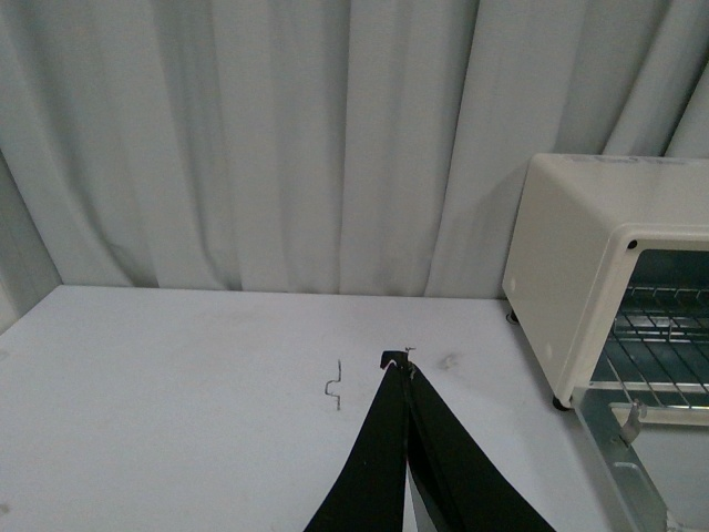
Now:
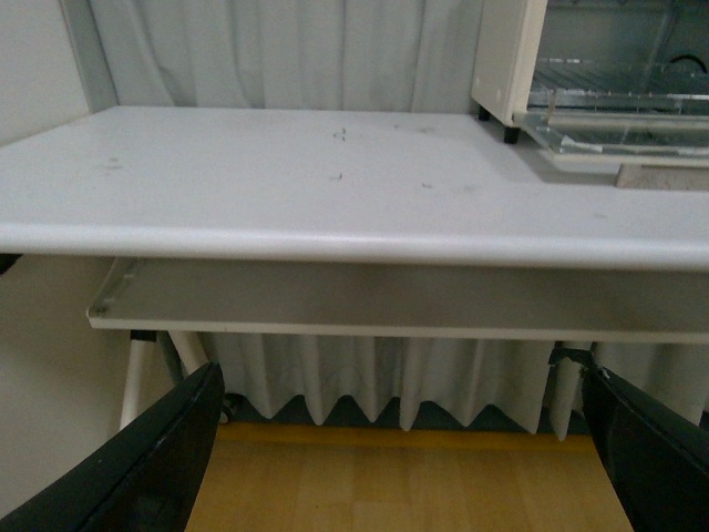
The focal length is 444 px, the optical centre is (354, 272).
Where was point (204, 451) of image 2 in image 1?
on the gripper
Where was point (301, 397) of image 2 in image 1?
hidden
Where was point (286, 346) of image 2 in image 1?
hidden
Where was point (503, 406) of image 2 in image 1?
hidden
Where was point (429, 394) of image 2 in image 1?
hidden
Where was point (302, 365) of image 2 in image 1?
hidden
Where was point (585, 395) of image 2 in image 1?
on the gripper
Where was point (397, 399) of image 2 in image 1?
hidden
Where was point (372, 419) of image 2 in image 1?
hidden
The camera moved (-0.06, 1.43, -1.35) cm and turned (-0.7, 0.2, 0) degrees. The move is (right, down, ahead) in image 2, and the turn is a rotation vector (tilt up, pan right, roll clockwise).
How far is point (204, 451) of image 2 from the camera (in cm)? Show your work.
Match in image 1: it moves with the camera, so can't triangulate
Estimated depth ≈ 9.0 cm
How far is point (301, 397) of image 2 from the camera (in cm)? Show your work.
Match in image 1: hidden, so can't triangulate
Estimated depth ≈ 99.2 cm
